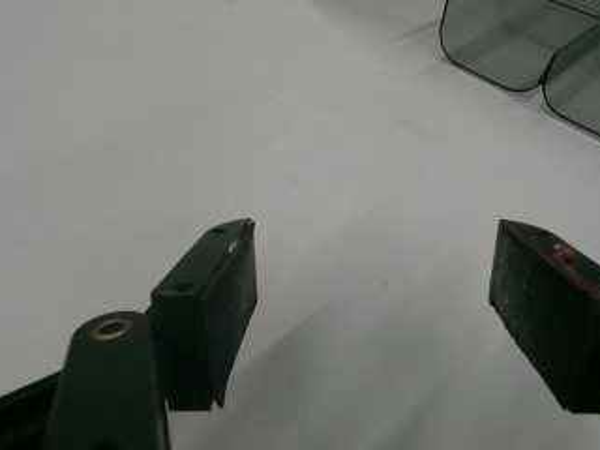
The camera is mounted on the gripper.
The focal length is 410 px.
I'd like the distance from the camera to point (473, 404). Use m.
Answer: 0.106 meters.
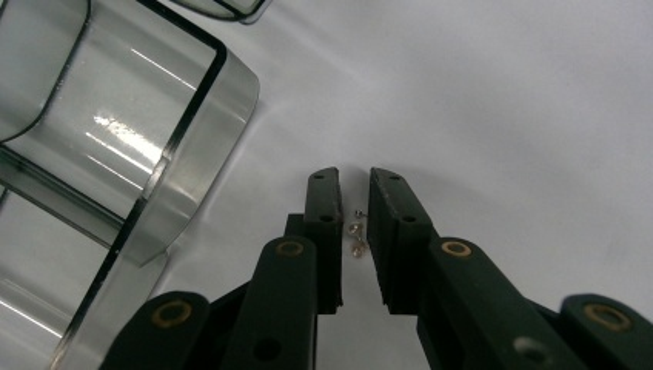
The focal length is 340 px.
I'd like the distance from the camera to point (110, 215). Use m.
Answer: 0.115 meters.
